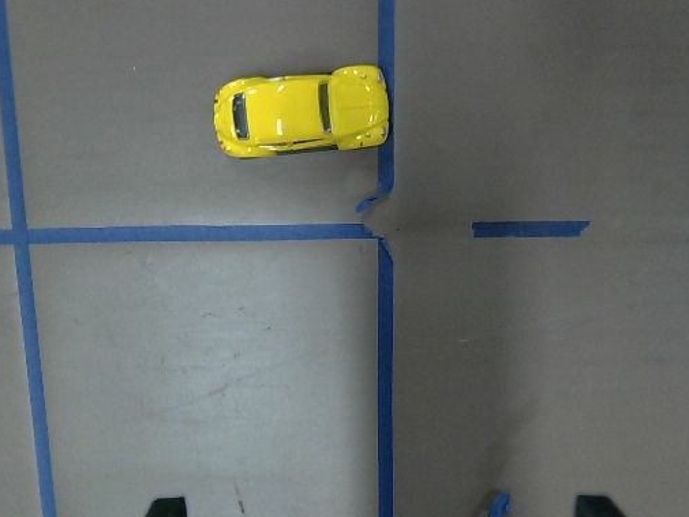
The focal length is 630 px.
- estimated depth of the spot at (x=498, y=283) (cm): 41.8
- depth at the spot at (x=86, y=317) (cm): 42.6
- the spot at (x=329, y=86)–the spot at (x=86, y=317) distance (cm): 22.4
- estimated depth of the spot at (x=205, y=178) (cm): 41.1
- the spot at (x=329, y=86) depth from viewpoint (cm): 37.2
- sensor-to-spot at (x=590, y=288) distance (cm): 41.8
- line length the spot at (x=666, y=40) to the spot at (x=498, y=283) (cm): 18.1
